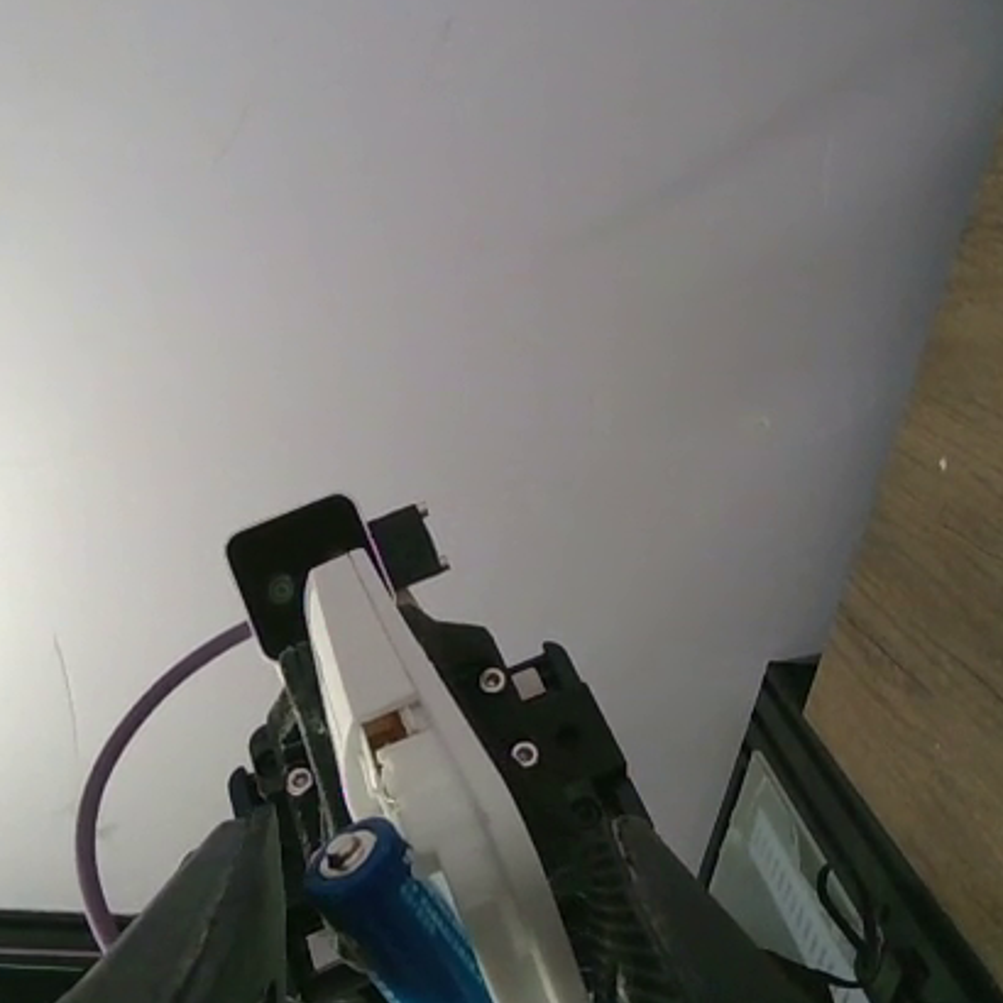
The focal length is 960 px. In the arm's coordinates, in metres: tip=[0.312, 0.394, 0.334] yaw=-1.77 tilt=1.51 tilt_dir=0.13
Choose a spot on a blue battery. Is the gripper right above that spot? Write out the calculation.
Blue battery: pixel (419, 955)
Where the gripper would land: (476, 872)
Gap right in the image ≈ -0.003 m
Gap up in the image ≈ -0.007 m
Image right, in the arm's axes = (cos(yaw), sin(yaw)) = (cos(-1.77), sin(-1.77)) = (-0.198, -0.980)
Image up, in the arm's axes = (-sin(yaw), cos(yaw)) = (0.980, -0.198)
Move = gap right × image right + gap up × image up = -0.003 × (-0.198, -0.980) + (-0.007) × (0.980, -0.198) = (-0.006, 0.004) m
Goal = tip + move = (0.312, 0.394) + (-0.006, 0.004) = (0.306, 0.398) m
Distance to move = √((-0.006)² + 0.004²) = 0.007 m
Lined up (within 0.02 m)? 0.007 < 0.02, so yes
